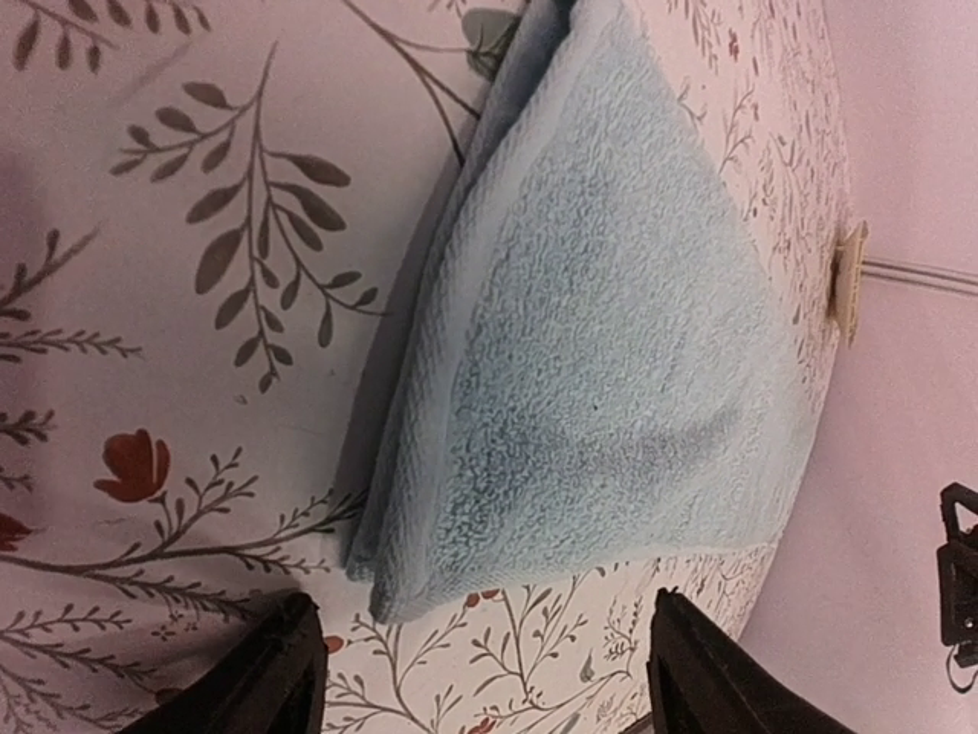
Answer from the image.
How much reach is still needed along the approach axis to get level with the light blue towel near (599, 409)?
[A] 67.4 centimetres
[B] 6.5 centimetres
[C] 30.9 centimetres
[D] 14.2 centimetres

[B]

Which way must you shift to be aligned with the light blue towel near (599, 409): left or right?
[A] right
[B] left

[A]

